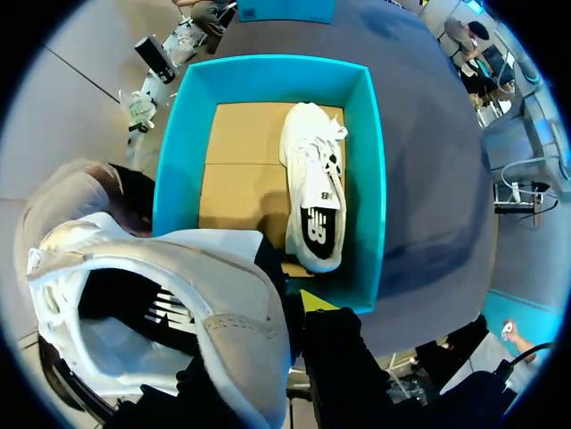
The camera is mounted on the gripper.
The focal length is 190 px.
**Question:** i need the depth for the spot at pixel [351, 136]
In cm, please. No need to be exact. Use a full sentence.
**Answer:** Seen from the camera, the spot at pixel [351, 136] lies at a depth of 31 cm.

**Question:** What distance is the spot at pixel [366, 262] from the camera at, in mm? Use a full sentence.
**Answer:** In this image, the depth of the spot at pixel [366, 262] is roughly 241 mm.

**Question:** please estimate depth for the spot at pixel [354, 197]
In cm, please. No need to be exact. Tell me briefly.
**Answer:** The spot at pixel [354, 197] sits 30 cm from the camera.

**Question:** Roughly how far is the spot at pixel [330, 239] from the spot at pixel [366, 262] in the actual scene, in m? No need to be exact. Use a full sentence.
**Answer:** The distance of the spot at pixel [330, 239] from the spot at pixel [366, 262] is about 0.08 m.

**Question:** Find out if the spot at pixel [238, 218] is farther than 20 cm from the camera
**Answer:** Yes

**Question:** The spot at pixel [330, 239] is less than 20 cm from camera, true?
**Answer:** No

